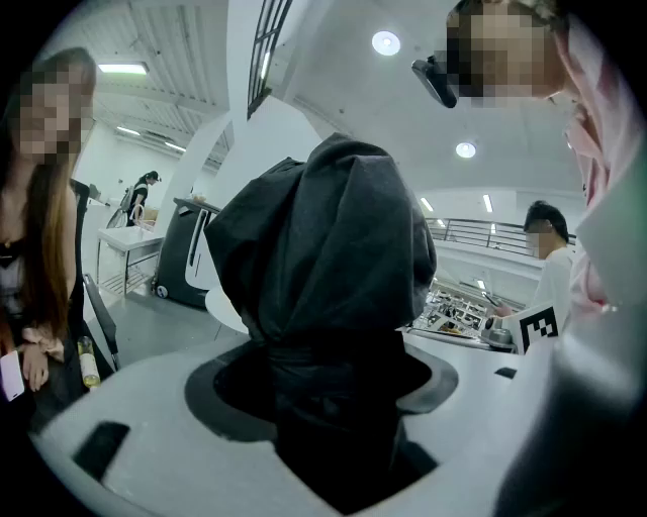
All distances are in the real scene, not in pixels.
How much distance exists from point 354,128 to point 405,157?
7.250 ft

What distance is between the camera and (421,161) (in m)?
4.518

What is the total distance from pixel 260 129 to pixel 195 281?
287.8 centimetres

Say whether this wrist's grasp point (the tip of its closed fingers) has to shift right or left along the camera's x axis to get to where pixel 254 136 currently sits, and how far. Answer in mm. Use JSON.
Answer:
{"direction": "left", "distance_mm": 1315}

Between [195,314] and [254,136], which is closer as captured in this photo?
[195,314]

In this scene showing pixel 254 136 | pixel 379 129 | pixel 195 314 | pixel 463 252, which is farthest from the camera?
pixel 379 129

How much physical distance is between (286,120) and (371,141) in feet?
13.085

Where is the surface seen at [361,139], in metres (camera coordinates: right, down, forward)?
(1.472, -4.646, 5.040)

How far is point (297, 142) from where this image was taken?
2622 millimetres

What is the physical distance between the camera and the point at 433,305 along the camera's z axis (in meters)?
3.892

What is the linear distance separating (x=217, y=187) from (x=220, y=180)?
5.43 inches

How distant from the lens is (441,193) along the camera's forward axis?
5.247 metres

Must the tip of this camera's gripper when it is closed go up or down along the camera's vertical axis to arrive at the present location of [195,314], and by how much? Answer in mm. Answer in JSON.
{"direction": "down", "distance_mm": 500}

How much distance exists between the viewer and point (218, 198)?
227.5 centimetres

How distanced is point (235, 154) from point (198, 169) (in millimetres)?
1062

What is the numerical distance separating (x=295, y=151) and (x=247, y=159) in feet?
3.107

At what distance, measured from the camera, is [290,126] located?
8.165ft

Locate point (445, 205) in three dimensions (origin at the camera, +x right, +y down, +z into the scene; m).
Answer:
(5.503, -2.375, 5.661)

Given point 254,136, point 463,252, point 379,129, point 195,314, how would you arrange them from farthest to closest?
point 379,129 → point 463,252 → point 254,136 → point 195,314

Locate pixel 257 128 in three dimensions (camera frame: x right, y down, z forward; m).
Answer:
(-1.267, -2.461, 2.254)

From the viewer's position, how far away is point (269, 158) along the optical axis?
248.1 cm

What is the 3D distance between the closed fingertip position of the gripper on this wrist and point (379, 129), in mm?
6353

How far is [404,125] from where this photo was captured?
138.49 inches

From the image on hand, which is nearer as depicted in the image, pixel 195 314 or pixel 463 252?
pixel 195 314

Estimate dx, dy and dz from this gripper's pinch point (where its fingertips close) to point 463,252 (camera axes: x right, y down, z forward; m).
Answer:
(3.952, -0.187, 3.336)

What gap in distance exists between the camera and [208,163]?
11.949 ft
